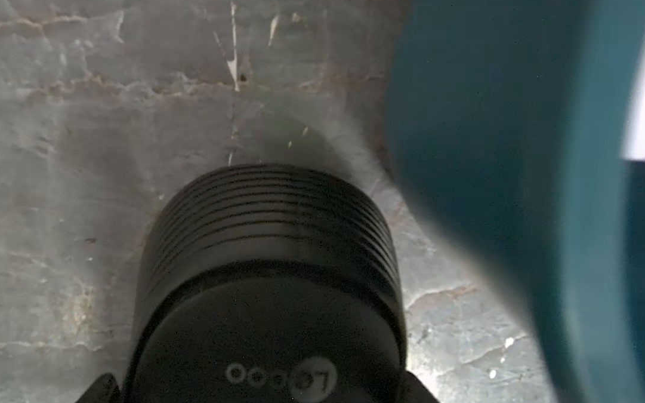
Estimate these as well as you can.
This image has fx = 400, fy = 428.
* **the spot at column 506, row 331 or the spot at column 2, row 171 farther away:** the spot at column 506, row 331
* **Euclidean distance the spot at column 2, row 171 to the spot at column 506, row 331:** 13.6 centimetres
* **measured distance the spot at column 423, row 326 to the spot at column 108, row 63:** 10.2 centimetres
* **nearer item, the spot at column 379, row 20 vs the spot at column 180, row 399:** the spot at column 180, row 399
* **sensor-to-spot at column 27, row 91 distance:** 7.7 centimetres
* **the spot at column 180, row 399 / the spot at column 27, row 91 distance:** 6.9 centimetres
